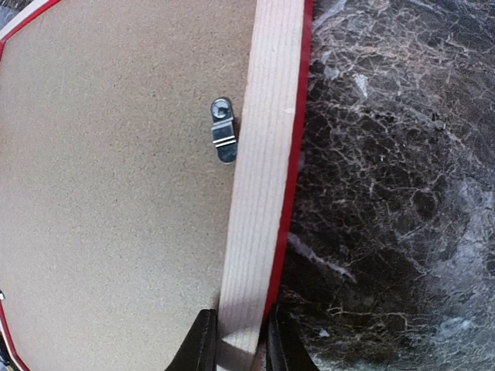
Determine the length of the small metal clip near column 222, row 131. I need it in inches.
1.0 inches
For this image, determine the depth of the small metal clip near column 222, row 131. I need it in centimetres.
9.3 centimetres
